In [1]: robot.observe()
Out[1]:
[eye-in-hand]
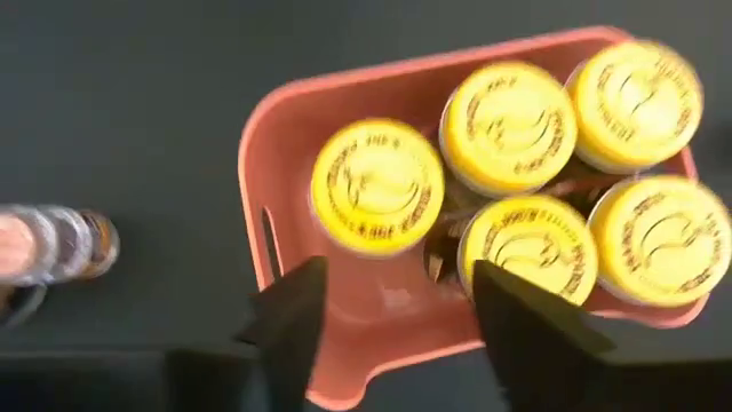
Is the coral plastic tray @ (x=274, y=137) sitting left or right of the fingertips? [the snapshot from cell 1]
left

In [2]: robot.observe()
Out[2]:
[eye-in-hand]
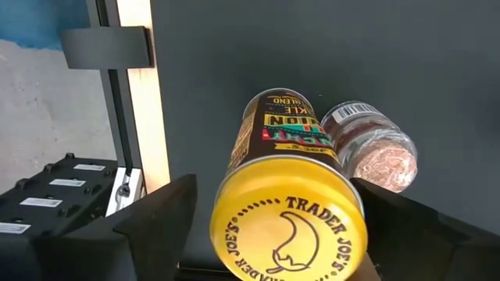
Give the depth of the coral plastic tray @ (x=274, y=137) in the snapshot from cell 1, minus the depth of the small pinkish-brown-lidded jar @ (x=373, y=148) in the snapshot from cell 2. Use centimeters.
6 cm

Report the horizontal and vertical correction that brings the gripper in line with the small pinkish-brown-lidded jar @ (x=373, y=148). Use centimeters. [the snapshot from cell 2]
right 5 cm; up 1 cm

